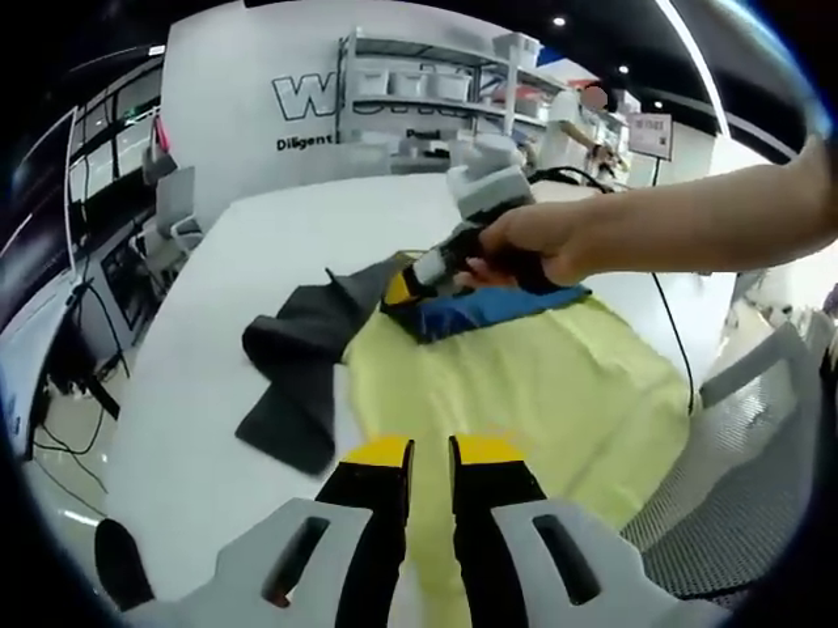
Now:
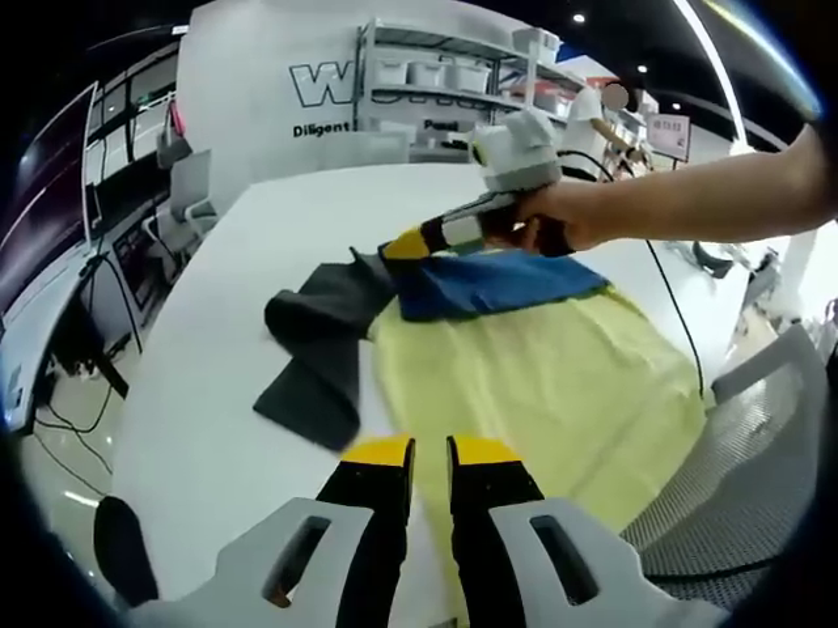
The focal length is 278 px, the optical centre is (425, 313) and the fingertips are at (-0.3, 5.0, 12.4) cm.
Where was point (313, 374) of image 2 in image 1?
[290, 400]
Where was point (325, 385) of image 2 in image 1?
[301, 410]
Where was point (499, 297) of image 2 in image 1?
[474, 313]
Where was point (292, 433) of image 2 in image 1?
[271, 458]
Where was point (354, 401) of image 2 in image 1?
[328, 426]
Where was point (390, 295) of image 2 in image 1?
[365, 316]
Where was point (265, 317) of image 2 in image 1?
[243, 343]
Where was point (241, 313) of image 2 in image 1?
[223, 338]
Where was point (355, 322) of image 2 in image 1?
[330, 346]
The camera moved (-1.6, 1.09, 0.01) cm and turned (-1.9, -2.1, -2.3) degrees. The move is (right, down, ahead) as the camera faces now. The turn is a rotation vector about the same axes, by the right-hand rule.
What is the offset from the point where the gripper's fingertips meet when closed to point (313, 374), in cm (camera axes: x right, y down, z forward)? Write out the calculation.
Match in image 1: (290, 400)
Lens distortion: too large to triangulate
Depth ~ 21.2 cm
Right of the camera ~ -9.2 cm
Down from the camera ~ 5.0 cm
From the fingertips = (right, down, depth) - fingertips = (-9.2, 5.0, 21.2) - (-0.3, 5.0, 12.4) = (-8.9, 0.0, 8.8) cm
If I closed now, would that point be between the fingertips? no
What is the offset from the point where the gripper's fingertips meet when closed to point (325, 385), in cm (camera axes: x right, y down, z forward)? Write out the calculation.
Match in image 1: (301, 410)
Lens distortion: too large to triangulate
Depth ~ 20.6 cm
Right of the camera ~ -8.0 cm
Down from the camera ~ 5.7 cm
From the fingertips = (right, down, depth) - fingertips = (-8.0, 5.7, 20.6) - (-0.3, 5.0, 12.4) = (-7.7, 0.7, 8.2) cm
If I closed now, would that point be between the fingertips? no
